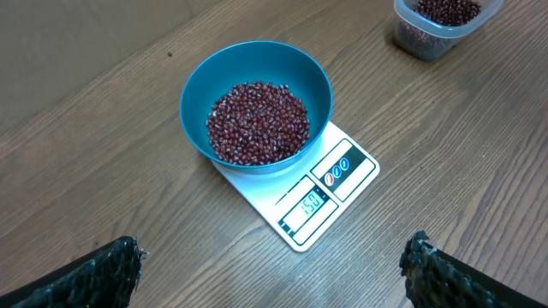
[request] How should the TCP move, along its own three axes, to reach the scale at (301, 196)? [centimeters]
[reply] Right 3.2cm, then down 12.0cm, then forward 20.9cm.
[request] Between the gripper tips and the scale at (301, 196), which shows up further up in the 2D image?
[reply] The scale at (301, 196).
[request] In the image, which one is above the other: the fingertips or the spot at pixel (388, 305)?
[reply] The fingertips.
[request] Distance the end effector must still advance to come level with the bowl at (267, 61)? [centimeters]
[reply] 30.1cm.
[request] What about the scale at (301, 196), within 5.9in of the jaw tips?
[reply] No.
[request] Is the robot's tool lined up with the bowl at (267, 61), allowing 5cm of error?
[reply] Yes.
